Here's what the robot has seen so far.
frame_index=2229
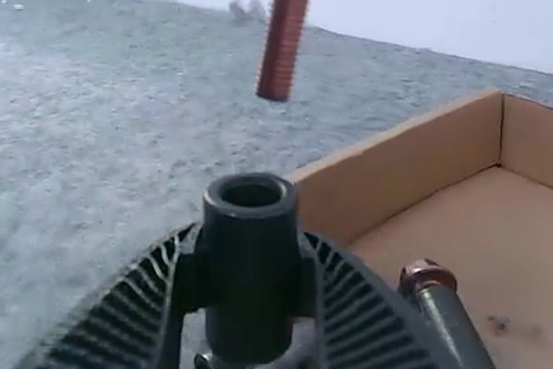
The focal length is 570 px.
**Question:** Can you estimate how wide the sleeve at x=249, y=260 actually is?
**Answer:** 2 centimeters

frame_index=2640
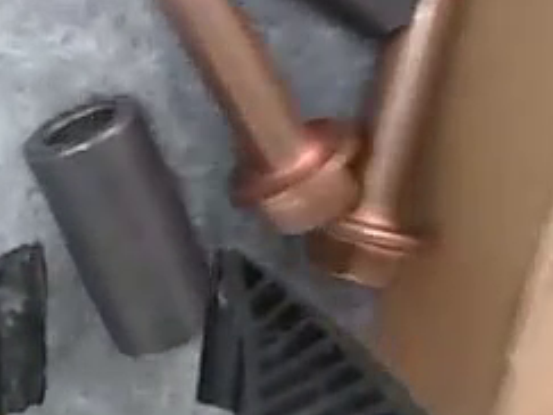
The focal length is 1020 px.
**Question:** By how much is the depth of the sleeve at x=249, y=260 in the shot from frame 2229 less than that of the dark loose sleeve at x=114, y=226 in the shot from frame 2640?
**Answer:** 4 centimeters

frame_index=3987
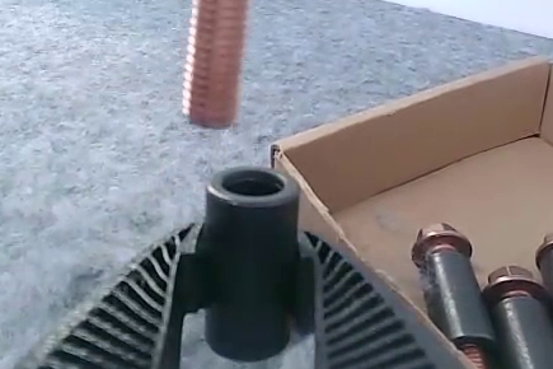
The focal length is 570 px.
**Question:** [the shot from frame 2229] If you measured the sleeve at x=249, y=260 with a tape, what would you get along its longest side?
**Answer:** 4 centimeters

